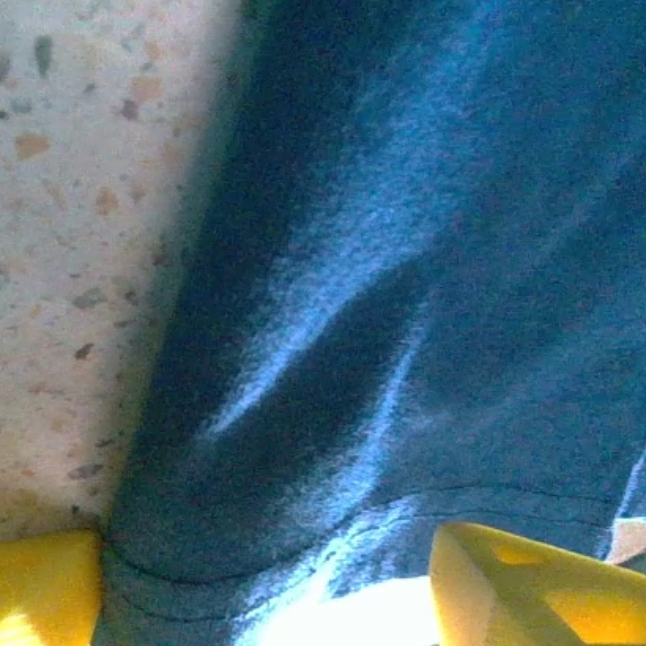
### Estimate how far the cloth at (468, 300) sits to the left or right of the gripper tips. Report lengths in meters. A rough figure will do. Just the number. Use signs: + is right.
+0.03

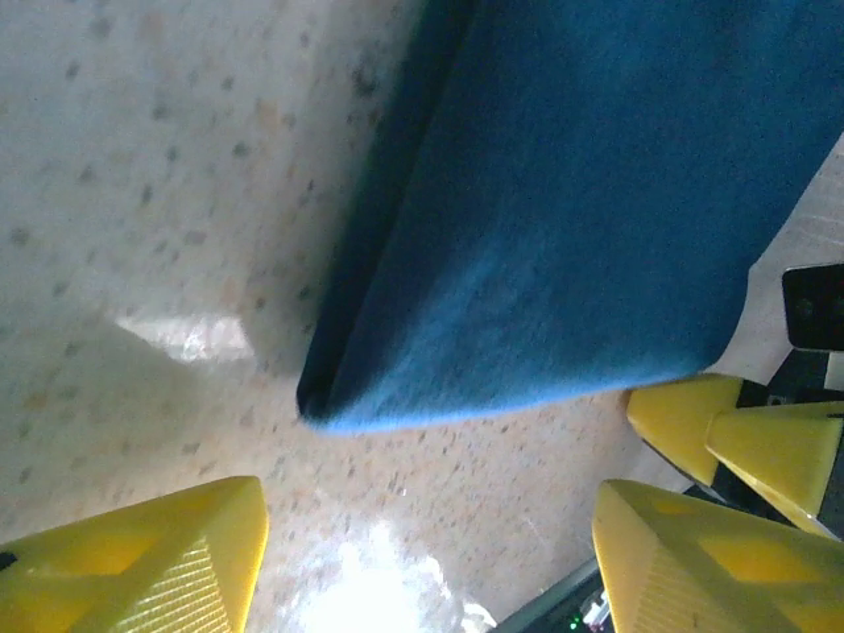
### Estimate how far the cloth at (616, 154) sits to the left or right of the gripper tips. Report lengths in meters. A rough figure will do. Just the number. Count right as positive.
+0.04

